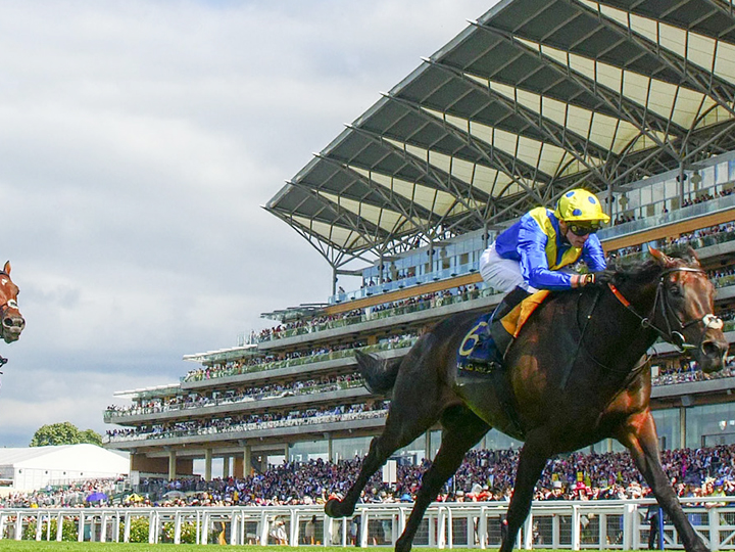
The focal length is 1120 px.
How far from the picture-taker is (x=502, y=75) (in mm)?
47621

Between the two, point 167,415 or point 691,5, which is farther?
point 167,415

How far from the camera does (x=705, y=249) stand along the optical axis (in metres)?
44.7

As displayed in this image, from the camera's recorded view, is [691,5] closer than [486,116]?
Yes

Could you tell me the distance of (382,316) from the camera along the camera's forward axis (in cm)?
6206

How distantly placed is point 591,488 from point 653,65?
2245cm

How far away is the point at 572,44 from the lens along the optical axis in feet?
145

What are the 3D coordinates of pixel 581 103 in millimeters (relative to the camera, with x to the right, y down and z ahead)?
(9438, -7599, 49603)

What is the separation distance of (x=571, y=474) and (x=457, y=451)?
30383mm

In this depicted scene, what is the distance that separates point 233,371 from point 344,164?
17.7 meters

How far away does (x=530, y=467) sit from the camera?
7287 millimetres

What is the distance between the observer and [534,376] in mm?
7475

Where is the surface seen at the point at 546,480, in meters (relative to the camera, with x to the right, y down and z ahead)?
(5.84, 6.68, 36.73)

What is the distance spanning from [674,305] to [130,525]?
2068cm

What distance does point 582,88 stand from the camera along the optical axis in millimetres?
48027

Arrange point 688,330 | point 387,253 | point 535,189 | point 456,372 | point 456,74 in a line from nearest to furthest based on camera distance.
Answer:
point 688,330, point 456,372, point 456,74, point 535,189, point 387,253

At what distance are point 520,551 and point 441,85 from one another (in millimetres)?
38161

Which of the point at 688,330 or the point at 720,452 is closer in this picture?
the point at 688,330

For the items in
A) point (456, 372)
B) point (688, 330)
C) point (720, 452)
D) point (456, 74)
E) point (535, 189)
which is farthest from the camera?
point (535, 189)

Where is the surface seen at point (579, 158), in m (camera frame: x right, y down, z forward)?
(9.88, -5.46, 52.45)

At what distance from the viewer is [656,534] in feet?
54.8

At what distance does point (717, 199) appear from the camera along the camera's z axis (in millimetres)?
47260

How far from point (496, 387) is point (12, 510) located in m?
22.5
